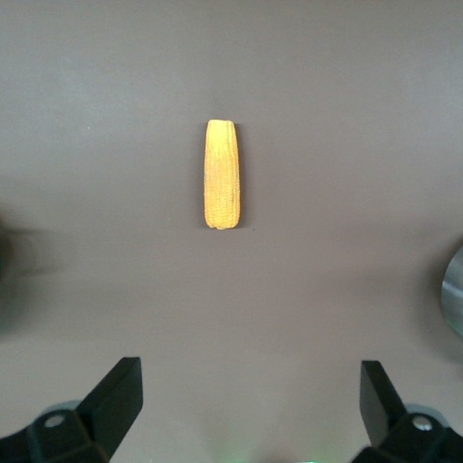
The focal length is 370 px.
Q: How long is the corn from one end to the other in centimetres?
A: 15.3 cm.
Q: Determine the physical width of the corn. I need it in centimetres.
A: 5.0 cm.
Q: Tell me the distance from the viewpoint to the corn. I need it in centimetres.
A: 51.9 cm.
